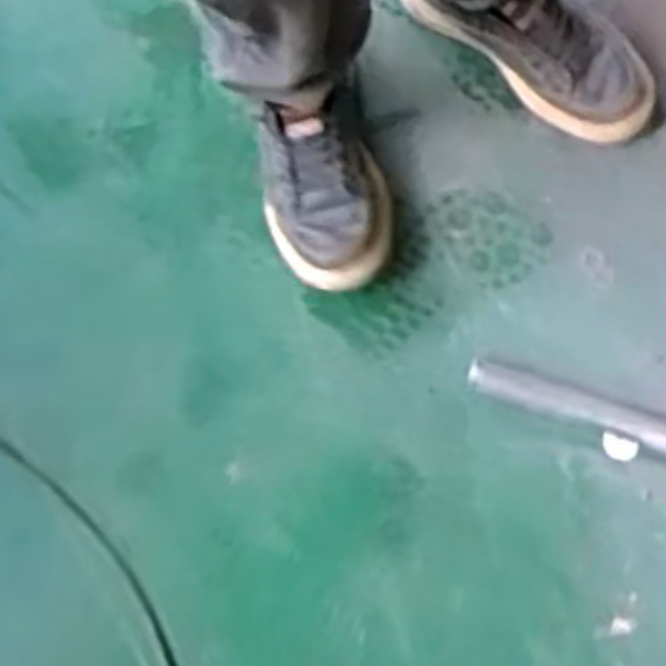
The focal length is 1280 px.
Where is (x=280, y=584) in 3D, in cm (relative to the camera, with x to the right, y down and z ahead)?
(-4.3, 20.9, 111.8)

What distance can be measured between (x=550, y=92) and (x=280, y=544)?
45.5 cm

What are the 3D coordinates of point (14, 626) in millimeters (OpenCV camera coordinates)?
(-261, 238, 1107)

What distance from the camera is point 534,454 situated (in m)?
1.119

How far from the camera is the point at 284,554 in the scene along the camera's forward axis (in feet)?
3.688

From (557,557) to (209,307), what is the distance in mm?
369

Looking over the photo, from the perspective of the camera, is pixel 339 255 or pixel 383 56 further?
pixel 383 56

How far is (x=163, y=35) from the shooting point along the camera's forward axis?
4.088ft

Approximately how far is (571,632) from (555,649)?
19mm

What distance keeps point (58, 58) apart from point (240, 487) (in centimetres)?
44.2

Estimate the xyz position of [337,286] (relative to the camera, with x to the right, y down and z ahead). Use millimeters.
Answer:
(4, -41, 1111)

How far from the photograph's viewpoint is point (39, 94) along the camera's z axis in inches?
47.15

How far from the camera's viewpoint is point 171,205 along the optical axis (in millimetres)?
1155

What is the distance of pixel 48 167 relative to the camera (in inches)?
45.98

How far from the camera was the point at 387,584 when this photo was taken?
1111mm

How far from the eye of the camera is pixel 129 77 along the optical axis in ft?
3.976

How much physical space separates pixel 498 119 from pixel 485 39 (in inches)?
3.41

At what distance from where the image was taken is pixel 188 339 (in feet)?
3.743

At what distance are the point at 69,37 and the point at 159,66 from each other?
90 millimetres
